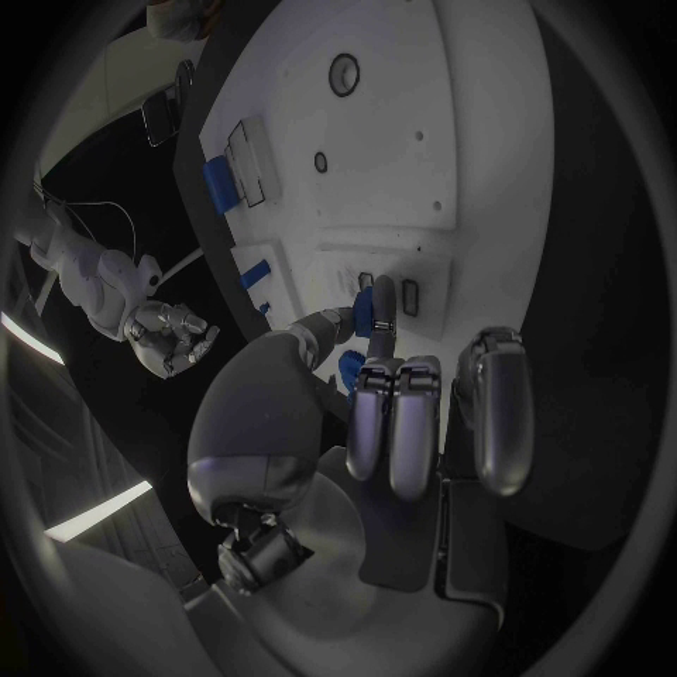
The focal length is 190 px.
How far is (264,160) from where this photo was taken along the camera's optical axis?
14.1 cm

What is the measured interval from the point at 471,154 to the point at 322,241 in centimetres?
13.2

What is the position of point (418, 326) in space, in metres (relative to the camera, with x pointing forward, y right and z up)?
(0.139, 0.058, 0.007)

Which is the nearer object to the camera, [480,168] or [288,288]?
[480,168]

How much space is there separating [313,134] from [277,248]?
12.2cm

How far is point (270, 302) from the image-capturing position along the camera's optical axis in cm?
28.6

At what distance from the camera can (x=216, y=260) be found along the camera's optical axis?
434 mm

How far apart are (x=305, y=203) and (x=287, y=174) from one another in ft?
0.099

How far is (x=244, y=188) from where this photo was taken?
16.8cm

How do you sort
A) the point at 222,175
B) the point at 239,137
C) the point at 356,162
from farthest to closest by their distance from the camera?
the point at 222,175 > the point at 239,137 > the point at 356,162

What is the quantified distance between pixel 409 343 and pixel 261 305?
0.837 ft

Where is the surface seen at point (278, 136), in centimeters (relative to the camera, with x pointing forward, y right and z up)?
(12.7, -5.4, 14.1)

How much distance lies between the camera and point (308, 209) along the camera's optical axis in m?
0.157

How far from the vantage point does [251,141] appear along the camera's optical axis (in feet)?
0.414

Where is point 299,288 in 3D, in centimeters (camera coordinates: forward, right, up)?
(23.5, -5.2, 5.0)

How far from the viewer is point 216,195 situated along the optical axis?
18.6 centimetres

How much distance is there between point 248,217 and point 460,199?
0.812 feet

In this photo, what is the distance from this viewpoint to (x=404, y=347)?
0.173 m

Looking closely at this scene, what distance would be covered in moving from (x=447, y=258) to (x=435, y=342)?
2.37 inches

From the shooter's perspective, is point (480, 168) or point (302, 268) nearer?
point (480, 168)

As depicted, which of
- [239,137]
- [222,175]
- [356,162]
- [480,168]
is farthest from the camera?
[222,175]

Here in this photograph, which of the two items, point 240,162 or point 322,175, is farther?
point 240,162

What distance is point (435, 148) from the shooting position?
0.071 m
